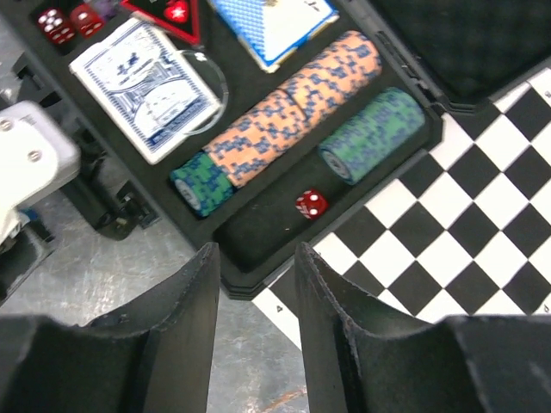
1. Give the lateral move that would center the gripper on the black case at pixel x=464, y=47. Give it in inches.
Right 6.0in.
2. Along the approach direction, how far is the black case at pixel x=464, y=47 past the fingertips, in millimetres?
~182mm.
